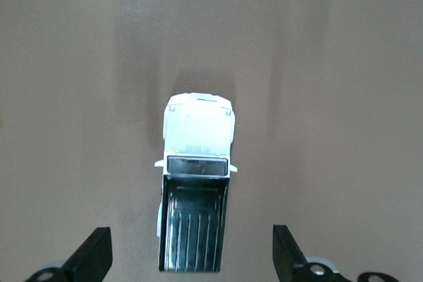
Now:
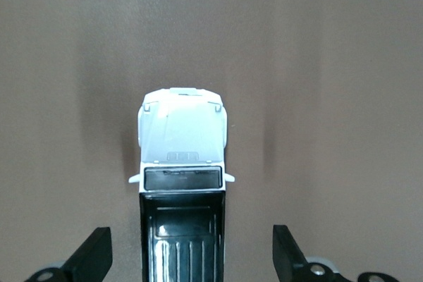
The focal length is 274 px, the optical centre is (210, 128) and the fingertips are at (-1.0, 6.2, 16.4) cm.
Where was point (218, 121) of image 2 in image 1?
[228, 123]
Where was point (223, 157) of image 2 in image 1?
[229, 151]
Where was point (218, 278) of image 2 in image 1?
[218, 245]
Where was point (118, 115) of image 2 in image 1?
[148, 112]
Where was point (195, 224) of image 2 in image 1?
[204, 202]
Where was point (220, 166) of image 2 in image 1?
[226, 159]
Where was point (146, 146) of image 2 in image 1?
[170, 139]
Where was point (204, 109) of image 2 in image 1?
[216, 112]
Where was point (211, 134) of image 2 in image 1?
[221, 132]
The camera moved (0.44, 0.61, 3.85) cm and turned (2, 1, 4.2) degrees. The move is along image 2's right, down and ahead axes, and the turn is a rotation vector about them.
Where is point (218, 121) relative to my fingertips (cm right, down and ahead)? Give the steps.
Match in image 1: (228, 123)
Lens distortion: small
Without the rotation = (228, 123) rotated by (-2, -1, -4.2) degrees = (223, 131)
Parallax in y = 131 - 121 = 10 px
Pixels from centre = 131 - 128 = 3 px
Depth = (focal length * move down - pixels from centre * move ahead) / parallax = (274 * 0.61 - 3 * 3.85) / 10 = (167.14 - 11.55) / 10 = 155.59 / 10 = 15.6 cm
Right of the camera = (x - centre x) * depth / focal length = (218 - 210) * 15.6 / 274 = 0.5 cm
Down from the camera = (y - centre y) * depth / focal length = (121 - 128) * 15.6 / 274 = -0.4 cm
From the fingertips = (right, down, depth) - fingertips = (0.5, -0.4, 15.6) - (-1.0, 6.2, 16.4) = (1.5, -6.6, -0.8) cm
Would the fingertips close on that exact spot? no
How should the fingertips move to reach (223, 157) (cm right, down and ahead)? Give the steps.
Match in image 1: (229, 151)
Lens distortion: small
Without the rotation = (229, 151) rotated by (-2, -1, -4.2) degrees = (226, 159)
Parallax in x = 226 - 223 = 3 px, too small to triangulate
Estimated depth ≈ 15.2 cm
Right of the camera = (x - centre x) * depth / focal length = (223 - 210) * 15.2 / 274 = 0.7 cm
Down from the camera = (y - centre y) * depth / focal length = (157 - 128) * 15.2 / 274 = 1.6 cm
From the fingertips = (right, down, depth) - fingertips = (0.7, 1.6, 15.2) - (-1.0, 6.2, 16.4) = (1.7, -4.6, -1.2) cm
Would the fingertips close on that exact spot? no
